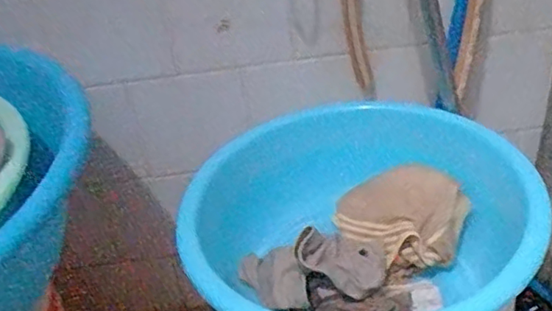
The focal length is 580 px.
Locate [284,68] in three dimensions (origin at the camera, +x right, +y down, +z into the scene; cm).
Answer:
(1.1, -11.8, 78.5)

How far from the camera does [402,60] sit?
0.736 meters

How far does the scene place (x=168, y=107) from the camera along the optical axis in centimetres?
80.6

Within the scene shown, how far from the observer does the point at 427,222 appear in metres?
0.583

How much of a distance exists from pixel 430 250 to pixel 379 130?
17.2 cm

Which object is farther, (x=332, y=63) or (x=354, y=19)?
(x=332, y=63)

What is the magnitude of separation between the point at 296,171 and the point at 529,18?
0.355 meters

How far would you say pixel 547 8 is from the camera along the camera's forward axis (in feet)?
2.379

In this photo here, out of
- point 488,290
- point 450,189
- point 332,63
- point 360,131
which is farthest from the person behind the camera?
point 332,63

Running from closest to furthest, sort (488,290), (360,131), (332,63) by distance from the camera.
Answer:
(488,290) < (360,131) < (332,63)

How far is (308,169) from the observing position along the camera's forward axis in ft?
2.297

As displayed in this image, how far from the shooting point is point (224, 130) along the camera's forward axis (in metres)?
0.882

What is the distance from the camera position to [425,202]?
60.1 centimetres

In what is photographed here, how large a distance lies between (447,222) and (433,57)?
0.233 m

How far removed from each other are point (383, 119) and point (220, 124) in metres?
0.283

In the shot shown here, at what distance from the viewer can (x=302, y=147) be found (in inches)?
26.89

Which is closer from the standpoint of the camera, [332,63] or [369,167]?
[369,167]

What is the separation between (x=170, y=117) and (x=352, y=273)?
40.4cm

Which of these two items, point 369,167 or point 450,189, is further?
point 369,167

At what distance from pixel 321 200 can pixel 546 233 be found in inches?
11.39

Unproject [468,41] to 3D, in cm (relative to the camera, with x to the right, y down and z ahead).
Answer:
(23.0, -13.6, 69.0)

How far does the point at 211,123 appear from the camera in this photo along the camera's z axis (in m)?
0.859

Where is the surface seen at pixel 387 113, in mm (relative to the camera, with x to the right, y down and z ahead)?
(131, -49, 679)
